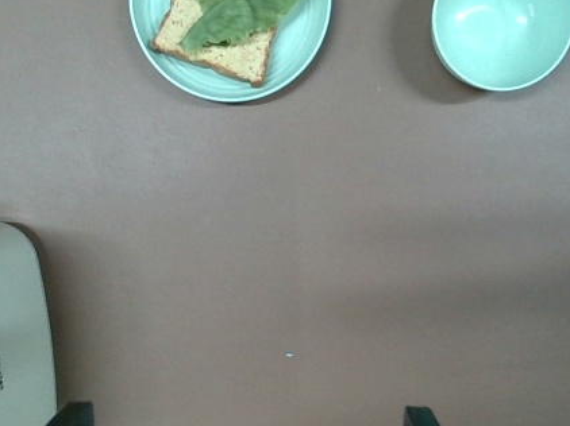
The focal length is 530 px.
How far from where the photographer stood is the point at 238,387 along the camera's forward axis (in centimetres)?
57.0

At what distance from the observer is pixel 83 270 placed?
562 millimetres

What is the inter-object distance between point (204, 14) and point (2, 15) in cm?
21.8

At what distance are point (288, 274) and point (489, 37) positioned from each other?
320 mm

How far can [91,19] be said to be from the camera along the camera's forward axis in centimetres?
54.6

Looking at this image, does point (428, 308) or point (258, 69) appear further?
point (428, 308)

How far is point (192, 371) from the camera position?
569mm

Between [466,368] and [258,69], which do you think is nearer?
[258,69]

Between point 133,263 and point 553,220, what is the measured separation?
45.5cm

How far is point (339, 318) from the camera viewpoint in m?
0.566

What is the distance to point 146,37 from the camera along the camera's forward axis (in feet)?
1.742

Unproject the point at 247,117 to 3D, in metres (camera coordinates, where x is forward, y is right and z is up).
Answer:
(0.553, -0.039, 0.099)

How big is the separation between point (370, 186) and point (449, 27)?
0.176 m

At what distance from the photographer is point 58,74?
549mm

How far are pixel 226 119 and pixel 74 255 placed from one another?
0.219 m

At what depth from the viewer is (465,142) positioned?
0.556 meters

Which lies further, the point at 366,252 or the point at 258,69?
the point at 366,252

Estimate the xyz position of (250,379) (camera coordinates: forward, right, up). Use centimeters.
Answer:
(56.9, -3.8, -18.4)

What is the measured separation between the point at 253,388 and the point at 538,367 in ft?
1.042

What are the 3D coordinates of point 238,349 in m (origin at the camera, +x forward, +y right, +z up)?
(0.567, -0.051, -0.151)

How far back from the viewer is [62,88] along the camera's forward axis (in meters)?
0.550
